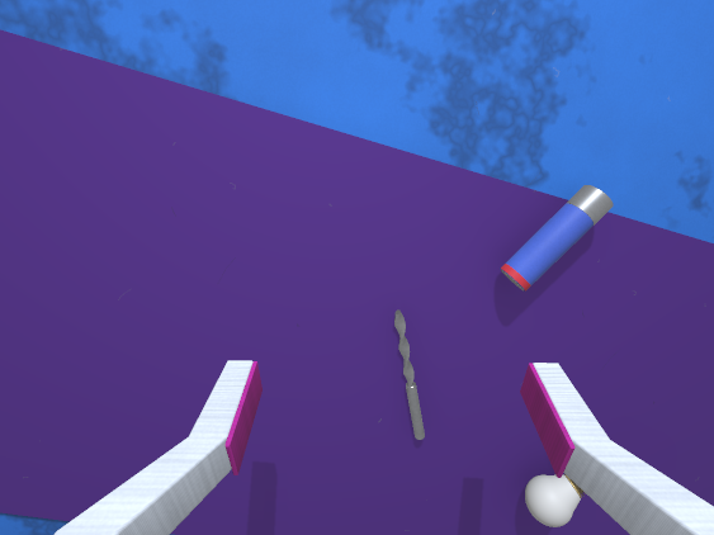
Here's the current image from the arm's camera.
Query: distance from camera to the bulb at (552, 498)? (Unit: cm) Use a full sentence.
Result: From the viewpoint of this photo, the bulb at (552, 498) is 18.9 cm away.
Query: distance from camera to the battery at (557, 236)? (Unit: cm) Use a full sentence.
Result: From the viewpoint of this photo, the battery at (557, 236) is 15.5 cm away.
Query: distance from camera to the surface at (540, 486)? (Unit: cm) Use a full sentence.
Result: From the viewpoint of this photo, the surface at (540, 486) is 19.4 cm away.
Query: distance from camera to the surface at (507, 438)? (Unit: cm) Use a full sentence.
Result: From the viewpoint of this photo, the surface at (507, 438) is 19.9 cm away.
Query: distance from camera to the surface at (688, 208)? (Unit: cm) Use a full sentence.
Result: From the viewpoint of this photo, the surface at (688, 208) is 17.2 cm away.
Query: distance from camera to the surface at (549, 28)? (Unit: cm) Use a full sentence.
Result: From the viewpoint of this photo, the surface at (549, 28) is 14.6 cm away.
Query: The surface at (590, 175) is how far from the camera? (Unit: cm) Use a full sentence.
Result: From the lens, the surface at (590, 175) is about 16.4 cm away.
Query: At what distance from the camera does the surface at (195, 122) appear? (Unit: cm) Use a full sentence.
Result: In this image, the depth of the surface at (195, 122) is roughly 14.5 cm.
